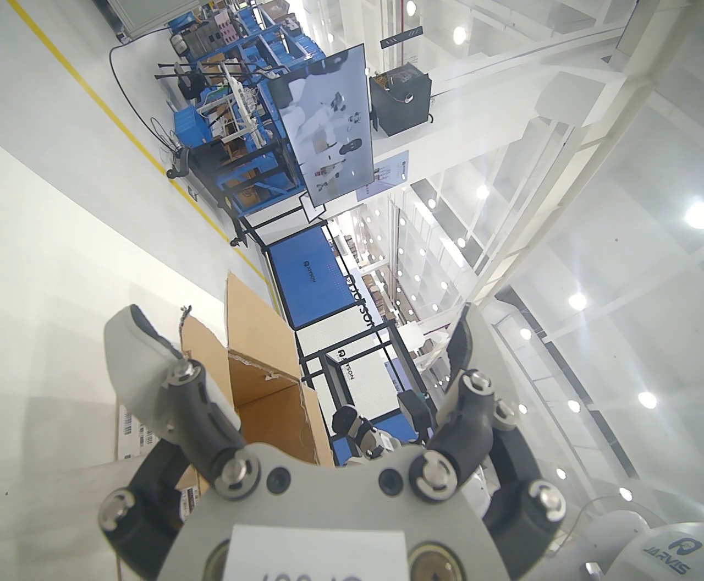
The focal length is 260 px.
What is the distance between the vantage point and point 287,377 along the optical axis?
0.530 meters

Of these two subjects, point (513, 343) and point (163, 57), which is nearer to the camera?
point (163, 57)

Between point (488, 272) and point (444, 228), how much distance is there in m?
1.886

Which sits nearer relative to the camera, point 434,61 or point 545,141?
point 545,141

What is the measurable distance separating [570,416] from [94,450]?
1131.5cm

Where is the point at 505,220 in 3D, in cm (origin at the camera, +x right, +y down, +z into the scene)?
(455.3, -200.2, 693.7)

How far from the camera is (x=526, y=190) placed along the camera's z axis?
20.485ft

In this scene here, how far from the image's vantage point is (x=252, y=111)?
2.770 meters

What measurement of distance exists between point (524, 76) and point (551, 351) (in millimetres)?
7995

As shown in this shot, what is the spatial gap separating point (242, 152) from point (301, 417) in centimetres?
323.6

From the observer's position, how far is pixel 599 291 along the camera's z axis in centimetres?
653.8

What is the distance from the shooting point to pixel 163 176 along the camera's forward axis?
6.812 feet

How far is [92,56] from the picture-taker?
1644 mm

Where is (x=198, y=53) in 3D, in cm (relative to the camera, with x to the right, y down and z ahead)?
(-204.0, -358.6, 363.9)

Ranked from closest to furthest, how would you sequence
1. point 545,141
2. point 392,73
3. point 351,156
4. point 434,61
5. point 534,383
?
point 351,156 → point 392,73 → point 545,141 → point 434,61 → point 534,383

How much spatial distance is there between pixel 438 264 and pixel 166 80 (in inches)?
295.36

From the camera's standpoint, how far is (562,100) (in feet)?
12.004

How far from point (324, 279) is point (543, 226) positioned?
21.423 feet

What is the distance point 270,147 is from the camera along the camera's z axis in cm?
252.7

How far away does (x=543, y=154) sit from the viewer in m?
5.761

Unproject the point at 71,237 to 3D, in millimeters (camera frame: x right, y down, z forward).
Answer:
(-369, -80, 344)

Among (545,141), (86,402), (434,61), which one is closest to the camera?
(86,402)
